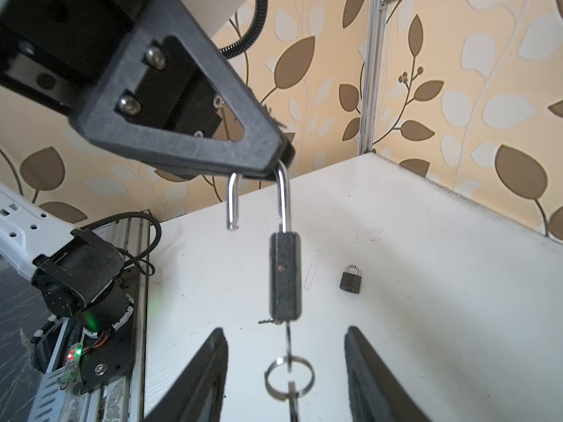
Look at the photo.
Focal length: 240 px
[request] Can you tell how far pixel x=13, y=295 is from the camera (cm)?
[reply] It's 45.6cm away.
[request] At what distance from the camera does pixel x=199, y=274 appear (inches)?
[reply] The depth is 18.2in.
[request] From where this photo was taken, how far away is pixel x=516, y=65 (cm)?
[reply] Looks like 42.6cm.
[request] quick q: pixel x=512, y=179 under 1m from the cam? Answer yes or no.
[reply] Yes.
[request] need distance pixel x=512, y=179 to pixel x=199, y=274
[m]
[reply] It's about 0.667m.
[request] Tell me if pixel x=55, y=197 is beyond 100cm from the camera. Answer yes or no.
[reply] No.
